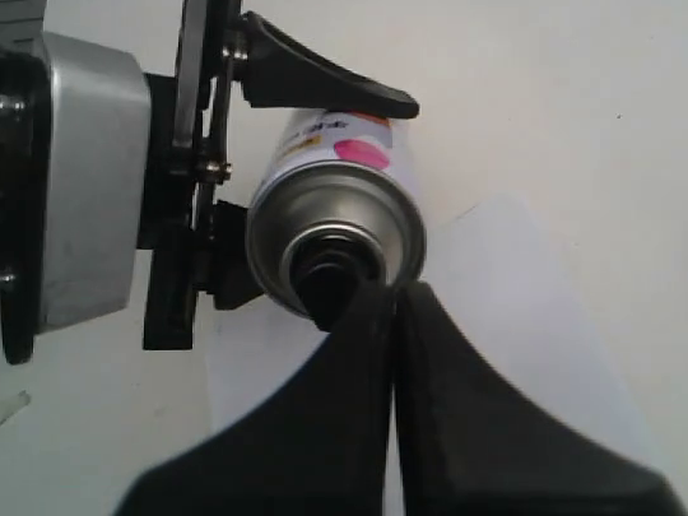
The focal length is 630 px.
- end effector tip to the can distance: 7.3 cm
